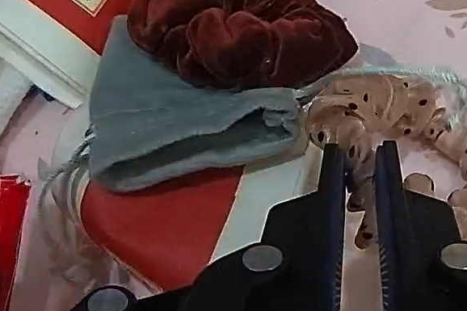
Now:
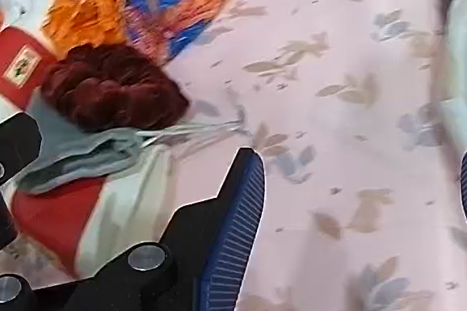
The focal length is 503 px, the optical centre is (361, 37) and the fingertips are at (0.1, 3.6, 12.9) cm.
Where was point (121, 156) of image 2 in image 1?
[274, 136]
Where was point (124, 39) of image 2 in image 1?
out of view
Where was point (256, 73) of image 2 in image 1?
[446, 11]
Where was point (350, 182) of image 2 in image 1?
out of view
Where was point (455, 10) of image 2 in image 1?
out of view
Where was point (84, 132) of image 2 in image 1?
[202, 91]
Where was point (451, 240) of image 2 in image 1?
out of view
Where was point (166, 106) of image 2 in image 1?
[331, 52]
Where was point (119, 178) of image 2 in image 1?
[269, 167]
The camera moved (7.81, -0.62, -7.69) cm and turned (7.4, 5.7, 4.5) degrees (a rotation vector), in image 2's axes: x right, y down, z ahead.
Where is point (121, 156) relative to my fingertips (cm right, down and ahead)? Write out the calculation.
In image 1: (274, 136)
Lens distortion: too large to triangulate
Depth by eye ≈ 22.0 cm
Right of the camera ≈ -11.7 cm
Down from the camera ≈ 5.8 cm
From the fingertips = (right, down, depth) - fingertips = (-11.7, 5.8, 22.0) - (0.1, 3.6, 12.9) = (-11.8, 2.2, 9.1) cm
Would the fingertips close on that exact spot? no
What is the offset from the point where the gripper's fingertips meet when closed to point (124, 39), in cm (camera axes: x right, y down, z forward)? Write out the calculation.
In image 1: out of view, so can't triangulate
Depth by eye ≈ 29.0 cm
Right of the camera ≈ -14.9 cm
Down from the camera ≈ 0.2 cm
From the fingertips = (right, down, depth) - fingertips = (-14.9, 0.2, 29.0) - (0.1, 3.6, 12.9) = (-15.0, -3.4, 16.1) cm
Would the fingertips close on that exact spot? no
